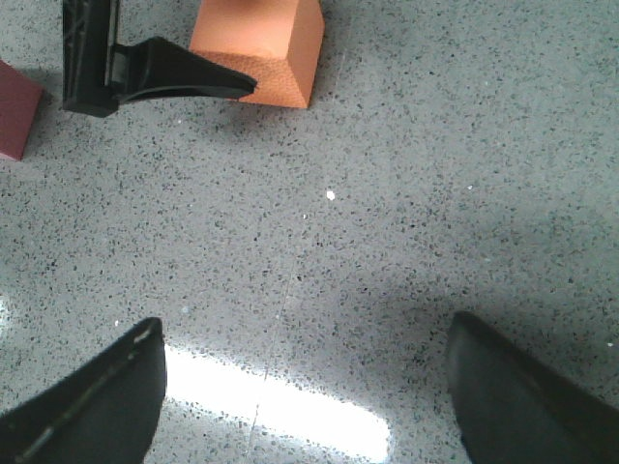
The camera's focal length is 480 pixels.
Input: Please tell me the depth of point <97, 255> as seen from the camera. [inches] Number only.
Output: 12.8
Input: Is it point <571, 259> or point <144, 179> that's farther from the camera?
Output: point <144, 179>
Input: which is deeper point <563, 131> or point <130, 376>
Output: point <563, 131>
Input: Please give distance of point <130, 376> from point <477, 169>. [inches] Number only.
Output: 9.6
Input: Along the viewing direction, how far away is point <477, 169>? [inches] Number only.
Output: 11.3
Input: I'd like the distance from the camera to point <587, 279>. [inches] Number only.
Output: 10.3
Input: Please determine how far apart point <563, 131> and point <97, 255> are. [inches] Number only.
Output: 12.0
